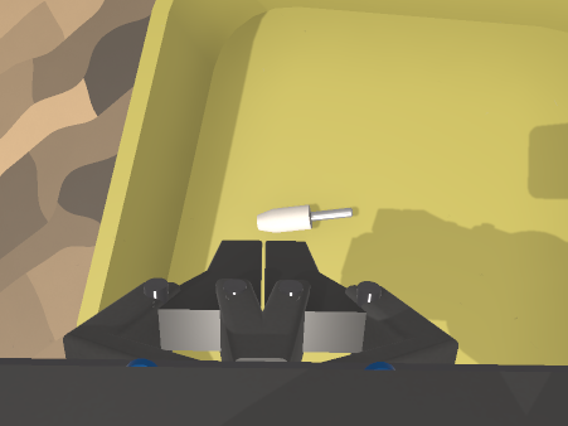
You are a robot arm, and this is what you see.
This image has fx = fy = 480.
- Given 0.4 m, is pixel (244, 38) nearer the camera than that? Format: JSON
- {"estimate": true}
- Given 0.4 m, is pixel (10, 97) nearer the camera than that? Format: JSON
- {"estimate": true}
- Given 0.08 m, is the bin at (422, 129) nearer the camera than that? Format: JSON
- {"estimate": false}
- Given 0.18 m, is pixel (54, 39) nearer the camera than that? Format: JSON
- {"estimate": false}
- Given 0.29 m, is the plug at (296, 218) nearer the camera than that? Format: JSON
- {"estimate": true}
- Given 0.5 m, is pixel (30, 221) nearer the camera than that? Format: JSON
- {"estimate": true}
